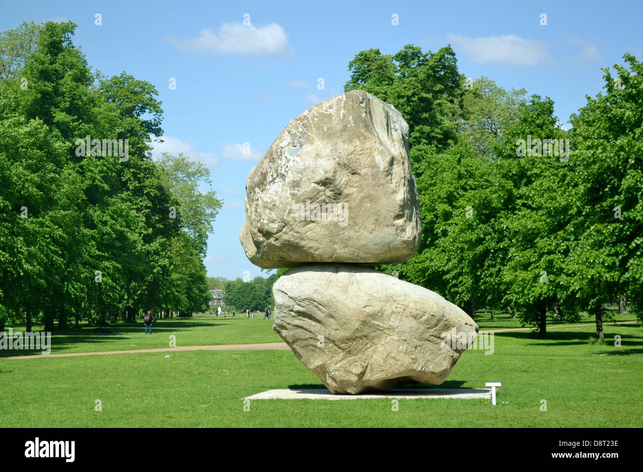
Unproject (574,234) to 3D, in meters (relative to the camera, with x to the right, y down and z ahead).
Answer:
(11.74, -0.06, 30.67)

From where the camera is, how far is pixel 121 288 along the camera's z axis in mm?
49406

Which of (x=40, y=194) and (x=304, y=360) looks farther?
(x=40, y=194)

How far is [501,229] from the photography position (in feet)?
128

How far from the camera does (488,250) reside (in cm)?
3944

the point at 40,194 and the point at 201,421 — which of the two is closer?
the point at 201,421

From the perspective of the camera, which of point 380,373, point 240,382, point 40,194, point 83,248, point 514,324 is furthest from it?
point 514,324

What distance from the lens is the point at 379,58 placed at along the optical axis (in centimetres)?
5512

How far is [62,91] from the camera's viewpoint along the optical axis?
46344mm

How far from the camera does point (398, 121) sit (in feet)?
53.5

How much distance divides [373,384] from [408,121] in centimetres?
3628

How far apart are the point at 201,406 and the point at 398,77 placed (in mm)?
39732

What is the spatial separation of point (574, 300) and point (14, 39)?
48.5 metres

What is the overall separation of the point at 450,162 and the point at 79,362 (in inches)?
1147

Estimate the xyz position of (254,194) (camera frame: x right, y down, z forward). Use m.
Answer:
(-1.55, -0.96, 15.36)

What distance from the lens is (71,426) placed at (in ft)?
39.5

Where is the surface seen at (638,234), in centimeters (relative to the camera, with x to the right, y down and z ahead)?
(1155, -6, 2409)

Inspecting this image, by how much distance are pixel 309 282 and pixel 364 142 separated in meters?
3.39

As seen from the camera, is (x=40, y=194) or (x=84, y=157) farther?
(x=84, y=157)

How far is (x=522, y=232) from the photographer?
113ft

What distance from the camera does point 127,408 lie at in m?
14.1

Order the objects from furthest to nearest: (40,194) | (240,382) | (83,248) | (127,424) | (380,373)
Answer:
1. (83,248)
2. (40,194)
3. (240,382)
4. (380,373)
5. (127,424)

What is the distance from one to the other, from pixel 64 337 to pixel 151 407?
3037 cm
